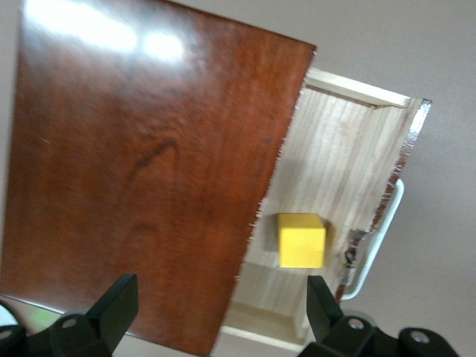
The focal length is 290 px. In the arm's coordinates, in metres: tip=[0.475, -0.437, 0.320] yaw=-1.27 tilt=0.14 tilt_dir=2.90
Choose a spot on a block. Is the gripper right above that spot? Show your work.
Block: pixel (301, 230)
Where the gripper would land: (238, 220)
Offset right in the picture ≈ 0.066 m
Offset up in the picture ≈ -0.027 m
Picture right, in the arm's axes = (cos(yaw), sin(yaw)) = (cos(-1.27), sin(-1.27)) = (0.296, -0.955)
Picture up, in the arm's axes = (-sin(yaw), cos(yaw)) = (0.955, 0.296)
Move = offset right * picture right + offset up * picture up = 0.066 * (0.296, -0.955) + (-0.027) * (0.955, 0.296) = (-0.006, -0.071) m
Target = tip + move = (0.475, -0.437) + (-0.006, -0.071) = (0.469, -0.508) m
Length of the move = sqrt((-0.006)^2 + (-0.071)^2) = 0.071 m
Lined up (within 0.02 m)? 0.071 >= 0.02, so no
